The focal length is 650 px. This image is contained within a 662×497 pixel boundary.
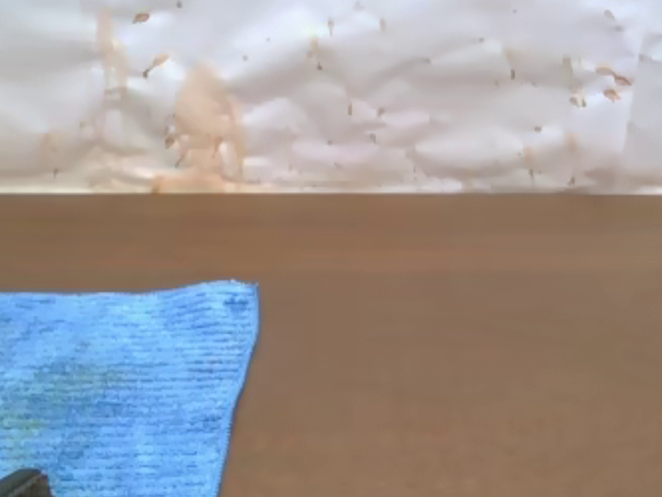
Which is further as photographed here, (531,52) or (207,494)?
(531,52)

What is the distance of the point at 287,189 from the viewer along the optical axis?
2.070ft

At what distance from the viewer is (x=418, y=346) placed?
0.408 meters

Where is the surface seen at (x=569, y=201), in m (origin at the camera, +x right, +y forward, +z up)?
(0.225, 0.602, 0.044)

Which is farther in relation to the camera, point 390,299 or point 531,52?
point 531,52

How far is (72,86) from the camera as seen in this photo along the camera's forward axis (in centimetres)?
59.0

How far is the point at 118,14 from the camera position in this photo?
1.845 ft

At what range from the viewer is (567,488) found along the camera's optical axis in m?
0.306

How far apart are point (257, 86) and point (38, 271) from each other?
0.801 ft

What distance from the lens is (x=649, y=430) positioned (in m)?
0.340

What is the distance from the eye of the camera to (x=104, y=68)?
58.3 cm

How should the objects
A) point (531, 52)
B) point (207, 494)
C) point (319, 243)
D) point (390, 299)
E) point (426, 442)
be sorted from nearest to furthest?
point (207, 494)
point (426, 442)
point (390, 299)
point (319, 243)
point (531, 52)

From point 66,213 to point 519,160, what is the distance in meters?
0.422

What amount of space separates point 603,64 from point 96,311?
0.470m

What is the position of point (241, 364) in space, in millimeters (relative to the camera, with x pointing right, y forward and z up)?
(-53, 387, -70)

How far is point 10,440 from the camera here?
33.6 centimetres

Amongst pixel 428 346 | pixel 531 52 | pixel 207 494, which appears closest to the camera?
pixel 207 494

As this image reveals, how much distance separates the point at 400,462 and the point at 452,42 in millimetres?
385

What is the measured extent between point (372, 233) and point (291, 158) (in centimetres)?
12.4

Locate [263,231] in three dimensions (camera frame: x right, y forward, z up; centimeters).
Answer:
(-5.7, 55.3, 1.4)

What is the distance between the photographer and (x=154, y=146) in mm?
614

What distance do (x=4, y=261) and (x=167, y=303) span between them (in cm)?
16.3

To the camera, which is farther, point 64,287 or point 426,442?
point 64,287
